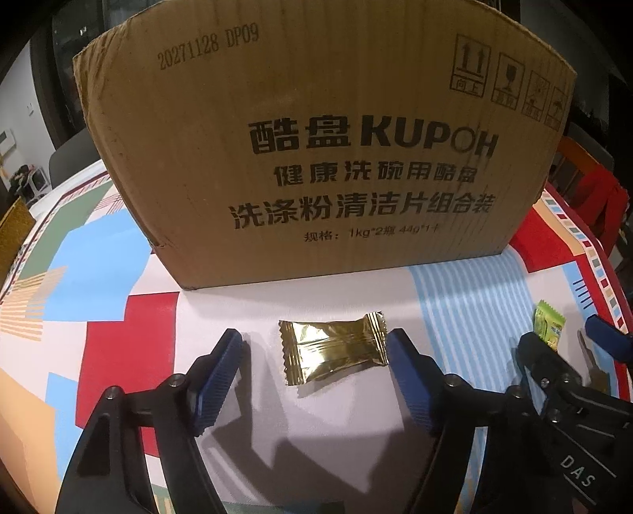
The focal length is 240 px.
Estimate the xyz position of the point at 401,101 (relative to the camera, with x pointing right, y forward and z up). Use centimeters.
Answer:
(3.0, 6.4, 5.7)

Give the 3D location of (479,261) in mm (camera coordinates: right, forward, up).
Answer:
(119, 145, 5)

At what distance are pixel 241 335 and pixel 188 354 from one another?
0.035m

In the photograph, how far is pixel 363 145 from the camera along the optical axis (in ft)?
0.259

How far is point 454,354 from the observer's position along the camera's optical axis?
0.369 feet

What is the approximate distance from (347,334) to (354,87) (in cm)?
10.7

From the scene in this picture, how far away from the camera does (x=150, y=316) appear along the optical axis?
0.440 feet

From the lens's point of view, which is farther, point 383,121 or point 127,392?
point 127,392

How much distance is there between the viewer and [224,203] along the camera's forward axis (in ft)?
0.307

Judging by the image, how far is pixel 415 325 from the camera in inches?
4.94

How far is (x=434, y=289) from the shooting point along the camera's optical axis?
13.7 cm

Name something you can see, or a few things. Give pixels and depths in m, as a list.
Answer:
- gold foil-wrapped candy (333, 351): 0.114 m

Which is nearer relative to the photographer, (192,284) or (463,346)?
(463,346)

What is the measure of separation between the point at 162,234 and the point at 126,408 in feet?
0.264

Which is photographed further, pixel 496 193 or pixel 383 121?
pixel 496 193

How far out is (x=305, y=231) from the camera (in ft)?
0.368

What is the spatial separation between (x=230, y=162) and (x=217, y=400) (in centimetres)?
8.9

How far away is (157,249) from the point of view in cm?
10.9
